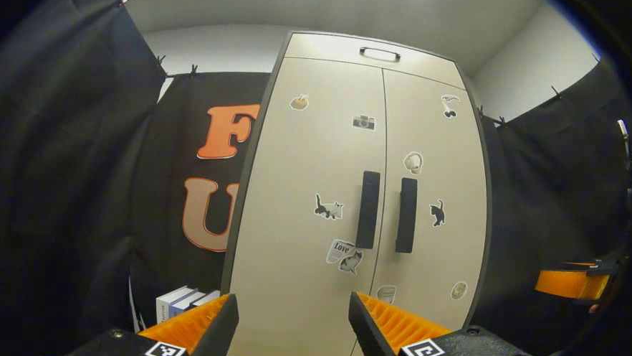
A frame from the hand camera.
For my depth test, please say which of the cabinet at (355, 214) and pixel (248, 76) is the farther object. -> Pixel (248, 76)
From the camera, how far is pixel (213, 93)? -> About 38.6 inches
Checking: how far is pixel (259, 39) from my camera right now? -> About 64.3 inches
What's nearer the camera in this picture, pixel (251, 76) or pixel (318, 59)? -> Pixel (318, 59)
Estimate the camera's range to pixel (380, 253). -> About 15.3 inches
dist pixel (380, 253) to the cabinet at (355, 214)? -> About 3.8 inches
